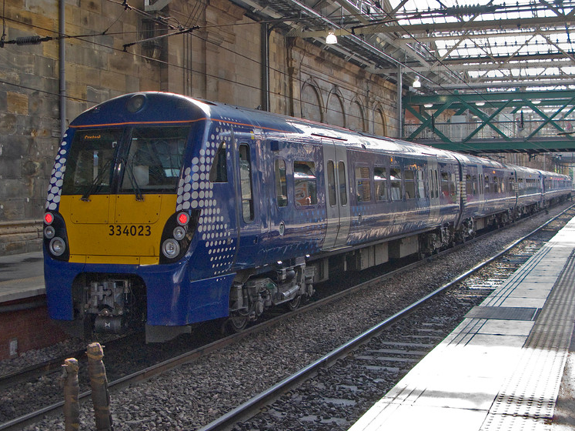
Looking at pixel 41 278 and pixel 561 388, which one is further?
pixel 41 278

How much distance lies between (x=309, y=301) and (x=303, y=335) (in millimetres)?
2382

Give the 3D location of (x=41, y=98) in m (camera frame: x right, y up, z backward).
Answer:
(-5.21, 2.47, -13.86)

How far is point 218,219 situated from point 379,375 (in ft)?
8.20

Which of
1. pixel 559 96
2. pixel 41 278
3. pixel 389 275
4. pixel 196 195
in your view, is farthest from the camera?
pixel 559 96

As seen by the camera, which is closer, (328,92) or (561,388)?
(561,388)

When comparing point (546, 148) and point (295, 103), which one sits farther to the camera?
point (546, 148)

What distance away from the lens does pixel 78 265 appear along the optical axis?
7447 millimetres

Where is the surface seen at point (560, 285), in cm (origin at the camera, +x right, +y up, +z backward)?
(510, -130, -1203)

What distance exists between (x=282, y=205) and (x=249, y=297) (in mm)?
1370

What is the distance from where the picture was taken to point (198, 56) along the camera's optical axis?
59.8ft

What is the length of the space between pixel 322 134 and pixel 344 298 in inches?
115

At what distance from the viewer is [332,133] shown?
1121cm

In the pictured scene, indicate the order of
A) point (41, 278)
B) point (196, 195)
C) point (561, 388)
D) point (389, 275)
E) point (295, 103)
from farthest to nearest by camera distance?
point (295, 103)
point (389, 275)
point (41, 278)
point (196, 195)
point (561, 388)

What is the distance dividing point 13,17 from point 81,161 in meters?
6.93

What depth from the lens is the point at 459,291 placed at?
40.6 ft

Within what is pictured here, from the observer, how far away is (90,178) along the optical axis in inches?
305

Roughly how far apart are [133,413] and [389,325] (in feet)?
14.7

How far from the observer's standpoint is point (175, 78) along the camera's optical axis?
1714 centimetres

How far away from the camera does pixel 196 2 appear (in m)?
18.1

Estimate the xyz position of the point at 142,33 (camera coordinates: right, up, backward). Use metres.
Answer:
(-3.63, 4.57, -16.40)

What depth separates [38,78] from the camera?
45.1 ft

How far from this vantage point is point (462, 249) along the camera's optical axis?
20013 mm
